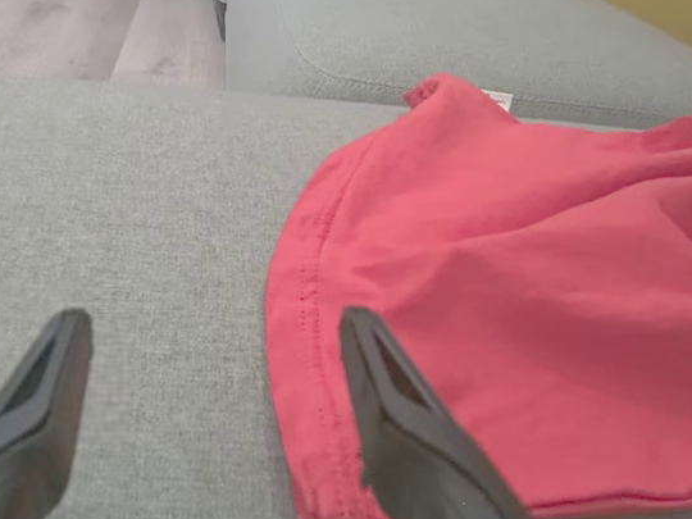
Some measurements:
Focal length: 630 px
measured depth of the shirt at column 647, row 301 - 212 mm
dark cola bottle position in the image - no dark cola bottle visible
